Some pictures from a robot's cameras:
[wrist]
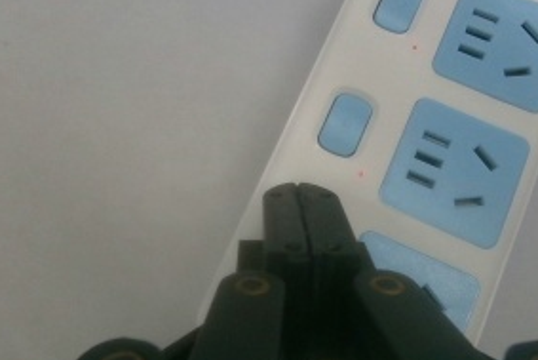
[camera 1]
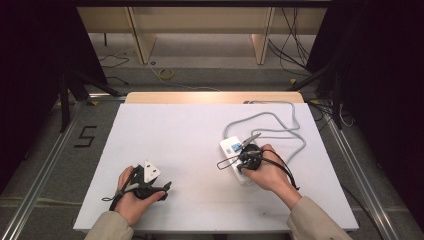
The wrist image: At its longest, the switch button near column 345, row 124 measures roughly 0.02 m.
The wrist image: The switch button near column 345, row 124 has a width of 0.01 m.
